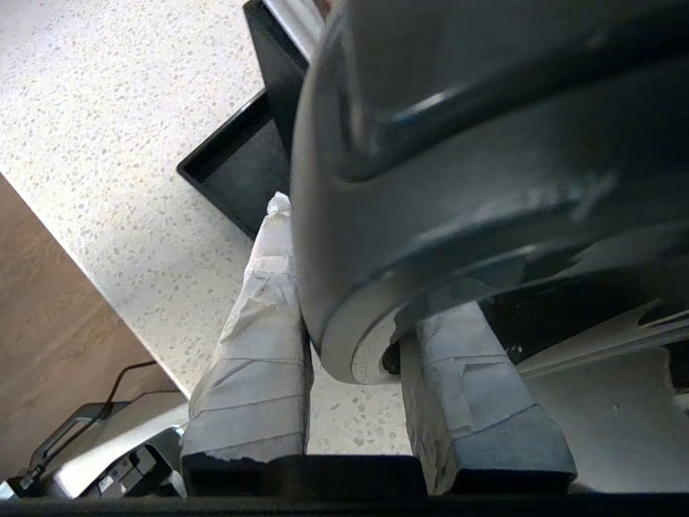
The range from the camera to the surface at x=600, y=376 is 220mm.
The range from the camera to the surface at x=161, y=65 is 324mm.
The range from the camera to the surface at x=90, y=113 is 313mm.
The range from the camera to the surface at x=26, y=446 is 910mm.
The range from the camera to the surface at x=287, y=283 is 93mm.
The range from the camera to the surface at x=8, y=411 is 931mm.
